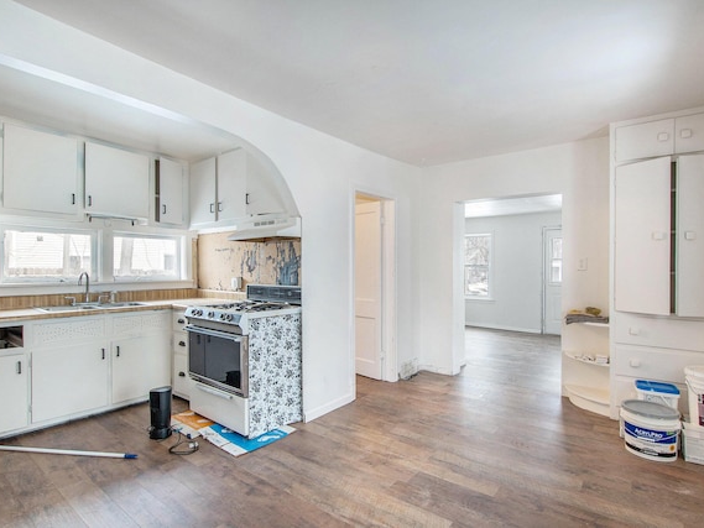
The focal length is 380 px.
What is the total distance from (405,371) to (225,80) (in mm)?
3515

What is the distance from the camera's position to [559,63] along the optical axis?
2306mm

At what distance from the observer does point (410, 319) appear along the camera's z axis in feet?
15.3

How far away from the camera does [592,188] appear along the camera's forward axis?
378 cm

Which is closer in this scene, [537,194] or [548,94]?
[548,94]

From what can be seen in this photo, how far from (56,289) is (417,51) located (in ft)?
12.4

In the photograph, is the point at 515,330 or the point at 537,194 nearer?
the point at 537,194

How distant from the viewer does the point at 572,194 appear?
3880 mm

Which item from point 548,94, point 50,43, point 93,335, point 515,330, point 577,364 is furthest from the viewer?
point 515,330

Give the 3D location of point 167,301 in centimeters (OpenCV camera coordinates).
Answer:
(-209, 42, 427)

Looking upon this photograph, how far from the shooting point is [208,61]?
2.24 meters

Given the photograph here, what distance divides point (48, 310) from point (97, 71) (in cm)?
218

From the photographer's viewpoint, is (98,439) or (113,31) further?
(98,439)

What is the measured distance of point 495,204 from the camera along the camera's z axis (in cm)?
650

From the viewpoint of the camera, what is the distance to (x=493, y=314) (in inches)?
321

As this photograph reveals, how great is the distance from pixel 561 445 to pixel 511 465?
0.57 metres

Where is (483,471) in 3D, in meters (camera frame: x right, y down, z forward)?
(0.84, 1.34, 2.49)

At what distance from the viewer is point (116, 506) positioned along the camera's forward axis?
207 cm

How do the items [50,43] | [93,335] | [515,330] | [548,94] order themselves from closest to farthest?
[50,43]
[548,94]
[93,335]
[515,330]

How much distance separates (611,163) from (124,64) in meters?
3.72

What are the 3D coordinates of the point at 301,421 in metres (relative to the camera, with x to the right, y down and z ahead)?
(-0.43, 1.34, 3.24)

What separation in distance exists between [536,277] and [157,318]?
6782 mm

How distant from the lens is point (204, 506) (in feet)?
6.83
